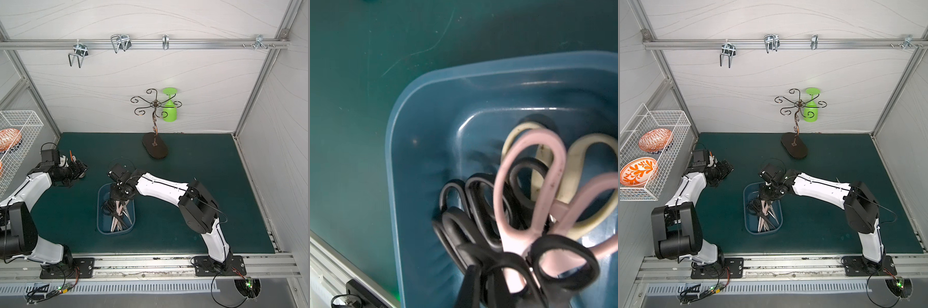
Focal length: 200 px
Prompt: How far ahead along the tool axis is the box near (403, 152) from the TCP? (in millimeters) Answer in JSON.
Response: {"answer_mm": 66}

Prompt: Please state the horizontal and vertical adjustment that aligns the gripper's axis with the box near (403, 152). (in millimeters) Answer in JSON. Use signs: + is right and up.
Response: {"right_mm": -50, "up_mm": 35}

